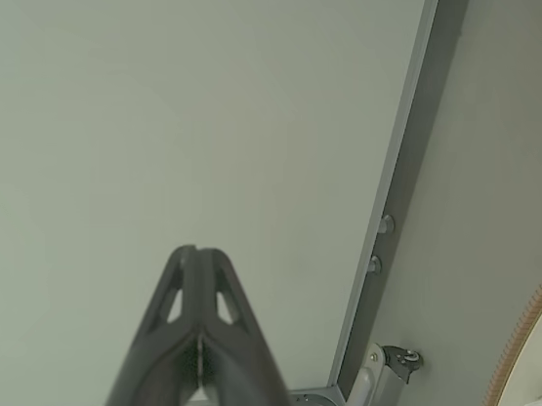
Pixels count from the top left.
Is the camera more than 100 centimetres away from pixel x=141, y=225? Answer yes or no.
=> No
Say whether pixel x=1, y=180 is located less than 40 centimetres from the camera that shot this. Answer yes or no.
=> No
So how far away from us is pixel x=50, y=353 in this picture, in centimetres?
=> 79.0 centimetres
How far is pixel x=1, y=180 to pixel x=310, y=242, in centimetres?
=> 50.2 centimetres
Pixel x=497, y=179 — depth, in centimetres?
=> 69.5 centimetres
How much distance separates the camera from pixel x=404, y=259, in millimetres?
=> 912 millimetres
